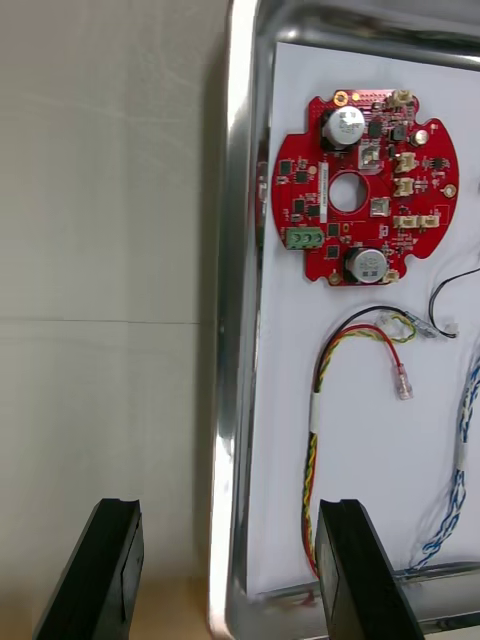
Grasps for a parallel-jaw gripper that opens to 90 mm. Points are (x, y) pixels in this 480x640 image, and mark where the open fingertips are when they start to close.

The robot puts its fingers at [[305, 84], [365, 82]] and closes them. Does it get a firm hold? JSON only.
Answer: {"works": false, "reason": "misses"}

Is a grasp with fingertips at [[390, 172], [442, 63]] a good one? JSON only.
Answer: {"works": false, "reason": "misses"}

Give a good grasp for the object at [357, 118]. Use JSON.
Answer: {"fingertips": [[317, 185], [367, 72]]}

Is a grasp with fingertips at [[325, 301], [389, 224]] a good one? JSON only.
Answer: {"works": true}

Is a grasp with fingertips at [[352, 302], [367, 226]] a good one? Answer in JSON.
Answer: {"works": true}

